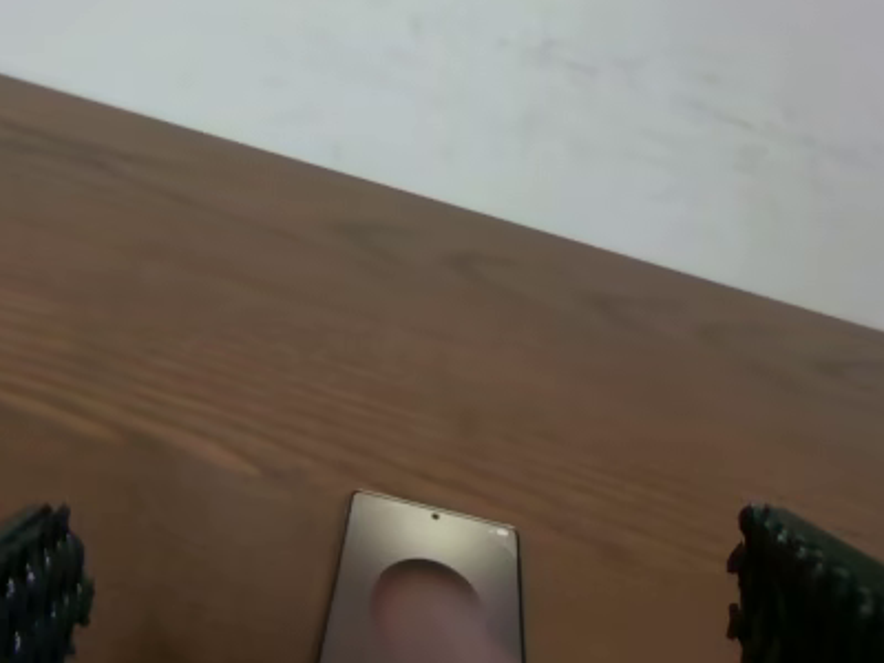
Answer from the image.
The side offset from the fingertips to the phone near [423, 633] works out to 0.1 cm right.
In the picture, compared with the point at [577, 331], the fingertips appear lower.
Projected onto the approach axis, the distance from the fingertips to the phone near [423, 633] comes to 11.7 cm.
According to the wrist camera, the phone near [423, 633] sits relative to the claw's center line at 16.4 cm down.
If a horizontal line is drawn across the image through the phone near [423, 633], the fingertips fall above it.
